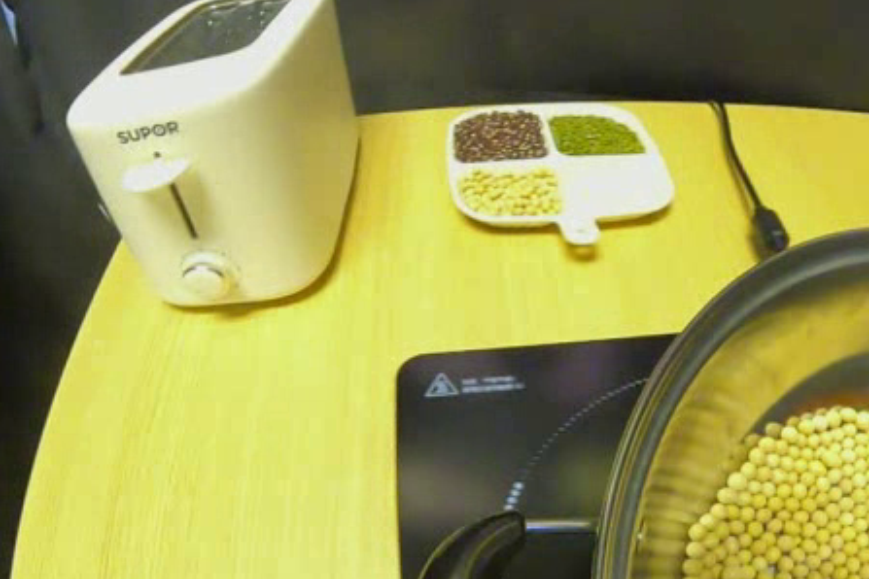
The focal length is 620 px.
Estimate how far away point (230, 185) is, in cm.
26.7
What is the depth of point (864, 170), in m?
0.465
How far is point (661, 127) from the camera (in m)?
0.490
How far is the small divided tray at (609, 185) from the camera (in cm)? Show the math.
Physical size ≈ 15.7 cm
Edges: (448, 173), (667, 173)
Size in pixels = 667 - 448 = 219 px
Depth = focal length × physical size / size in pixels = 620 × 15.7 / 219 = 44.4 cm
